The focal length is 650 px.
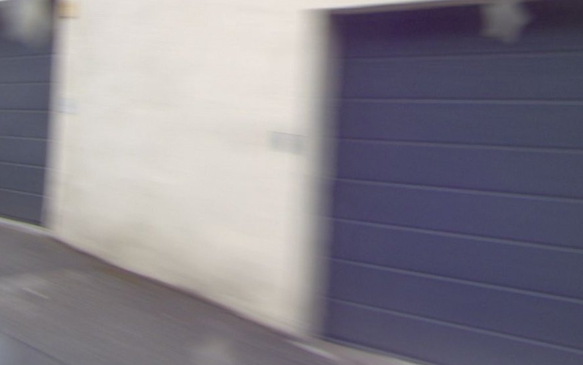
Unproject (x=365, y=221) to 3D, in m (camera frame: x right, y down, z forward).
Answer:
(0.52, 0.26, 4.50)

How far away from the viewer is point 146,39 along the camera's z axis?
5.56 m

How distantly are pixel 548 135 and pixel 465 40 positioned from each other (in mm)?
767

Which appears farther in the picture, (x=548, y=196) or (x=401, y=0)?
(x=401, y=0)

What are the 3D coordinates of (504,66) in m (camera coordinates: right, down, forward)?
(1.30, -0.68, 3.87)

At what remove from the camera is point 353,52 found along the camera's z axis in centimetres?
457

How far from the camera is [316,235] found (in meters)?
4.72

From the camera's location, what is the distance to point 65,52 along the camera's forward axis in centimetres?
635

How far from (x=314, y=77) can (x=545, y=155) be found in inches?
66.0

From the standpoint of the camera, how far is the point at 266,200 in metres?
4.79

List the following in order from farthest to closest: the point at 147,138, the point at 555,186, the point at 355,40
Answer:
1. the point at 147,138
2. the point at 355,40
3. the point at 555,186

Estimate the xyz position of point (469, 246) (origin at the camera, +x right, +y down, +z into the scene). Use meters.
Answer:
(1.14, 0.39, 4.10)

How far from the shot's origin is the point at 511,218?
3872 millimetres

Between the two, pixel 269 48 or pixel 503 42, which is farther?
pixel 269 48

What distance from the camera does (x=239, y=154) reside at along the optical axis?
4.97 meters

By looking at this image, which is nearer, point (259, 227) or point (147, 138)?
point (259, 227)

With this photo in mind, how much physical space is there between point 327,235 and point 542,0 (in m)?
2.11

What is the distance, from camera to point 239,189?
4950mm

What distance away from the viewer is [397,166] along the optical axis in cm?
437

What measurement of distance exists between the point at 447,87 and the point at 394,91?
1.37 ft

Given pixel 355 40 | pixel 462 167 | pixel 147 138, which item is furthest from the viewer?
pixel 147 138

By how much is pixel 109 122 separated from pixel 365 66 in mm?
2496

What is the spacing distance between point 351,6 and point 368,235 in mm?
1502
